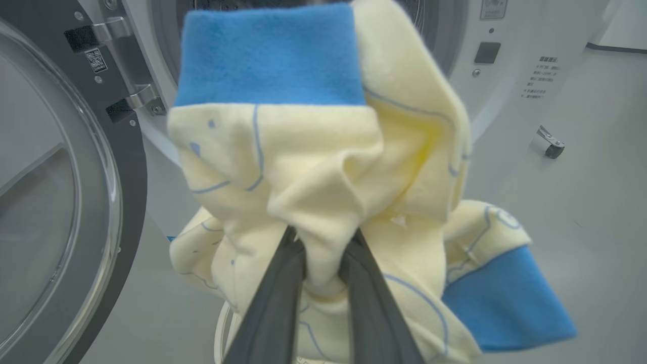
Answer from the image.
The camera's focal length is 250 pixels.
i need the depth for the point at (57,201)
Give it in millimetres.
211 mm.
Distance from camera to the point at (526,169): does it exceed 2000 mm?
No.
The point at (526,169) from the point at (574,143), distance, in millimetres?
374 mm.
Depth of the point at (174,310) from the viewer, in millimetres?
508 mm.
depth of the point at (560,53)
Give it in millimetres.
245 mm.
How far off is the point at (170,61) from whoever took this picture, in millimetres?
278 mm.
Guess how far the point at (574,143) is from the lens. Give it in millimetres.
997 mm.
